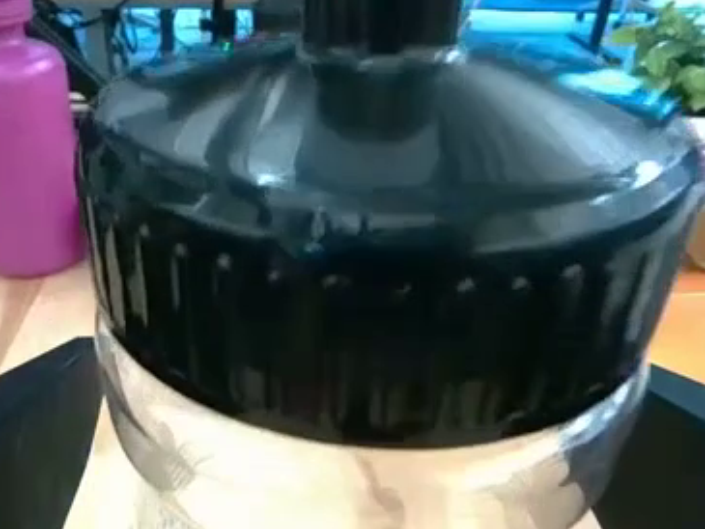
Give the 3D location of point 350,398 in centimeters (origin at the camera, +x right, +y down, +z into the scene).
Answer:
(0.0, 1.3, 6.0)

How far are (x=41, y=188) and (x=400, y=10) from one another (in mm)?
347

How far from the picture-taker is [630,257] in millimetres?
60

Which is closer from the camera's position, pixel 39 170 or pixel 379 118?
pixel 379 118

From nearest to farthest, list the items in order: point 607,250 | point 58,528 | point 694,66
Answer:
1. point 607,250
2. point 58,528
3. point 694,66

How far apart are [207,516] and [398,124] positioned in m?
0.051

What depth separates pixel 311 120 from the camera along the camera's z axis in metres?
0.062

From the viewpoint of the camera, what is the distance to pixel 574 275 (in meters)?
0.058

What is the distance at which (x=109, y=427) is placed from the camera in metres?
0.283

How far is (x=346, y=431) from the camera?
0.063 m

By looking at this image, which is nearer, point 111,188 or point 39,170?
point 111,188

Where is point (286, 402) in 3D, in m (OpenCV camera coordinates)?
(-0.007, 0.014, 0.061)

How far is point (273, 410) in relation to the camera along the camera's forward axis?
2.46 inches

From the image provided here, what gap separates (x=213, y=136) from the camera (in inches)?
2.38

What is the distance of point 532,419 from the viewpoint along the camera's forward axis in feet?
0.215

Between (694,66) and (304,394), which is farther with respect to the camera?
(694,66)

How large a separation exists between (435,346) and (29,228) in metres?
0.368

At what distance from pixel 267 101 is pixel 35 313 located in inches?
13.28

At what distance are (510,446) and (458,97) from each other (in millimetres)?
36

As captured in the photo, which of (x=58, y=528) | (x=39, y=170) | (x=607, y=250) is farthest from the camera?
(x=39, y=170)

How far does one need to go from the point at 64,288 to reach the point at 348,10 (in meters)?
0.358

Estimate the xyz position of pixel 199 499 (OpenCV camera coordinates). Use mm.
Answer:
(-18, 28, 74)

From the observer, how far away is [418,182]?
5.7 centimetres
